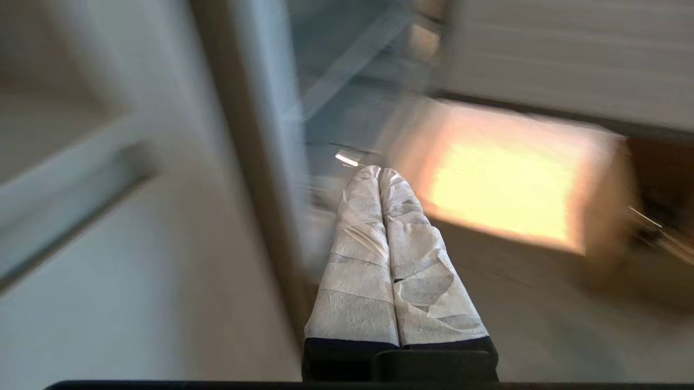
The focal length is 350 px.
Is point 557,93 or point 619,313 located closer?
point 557,93

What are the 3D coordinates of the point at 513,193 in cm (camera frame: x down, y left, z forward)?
(-3.1, -72.4, 153.0)

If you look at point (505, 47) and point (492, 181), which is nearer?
point (505, 47)

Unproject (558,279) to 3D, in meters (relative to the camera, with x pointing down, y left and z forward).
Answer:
(0.283, -0.757, 1.258)

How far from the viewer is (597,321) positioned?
1150 mm

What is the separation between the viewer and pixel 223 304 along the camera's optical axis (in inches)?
12.46

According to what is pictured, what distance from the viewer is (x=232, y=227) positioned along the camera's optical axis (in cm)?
29.9

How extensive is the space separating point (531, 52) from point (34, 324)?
75.1cm

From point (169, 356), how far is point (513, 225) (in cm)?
140.9

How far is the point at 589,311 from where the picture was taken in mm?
1173

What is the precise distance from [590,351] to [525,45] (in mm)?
982

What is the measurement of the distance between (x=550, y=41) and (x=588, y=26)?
57 millimetres

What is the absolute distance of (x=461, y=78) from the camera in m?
0.720

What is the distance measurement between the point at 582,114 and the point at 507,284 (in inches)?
30.05

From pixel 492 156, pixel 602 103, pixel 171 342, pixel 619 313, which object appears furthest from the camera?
pixel 492 156

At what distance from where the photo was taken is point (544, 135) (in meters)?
1.758

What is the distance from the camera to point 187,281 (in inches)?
10.46

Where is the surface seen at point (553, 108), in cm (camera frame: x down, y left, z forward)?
(-18.0, -39.8, 67.6)

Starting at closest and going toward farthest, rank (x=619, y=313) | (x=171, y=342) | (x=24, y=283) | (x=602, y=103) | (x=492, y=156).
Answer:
(x=24, y=283), (x=171, y=342), (x=602, y=103), (x=619, y=313), (x=492, y=156)

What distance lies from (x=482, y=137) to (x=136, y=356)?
176.5cm

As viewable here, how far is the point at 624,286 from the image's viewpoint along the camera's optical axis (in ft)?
3.815

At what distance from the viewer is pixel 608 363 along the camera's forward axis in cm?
106.5
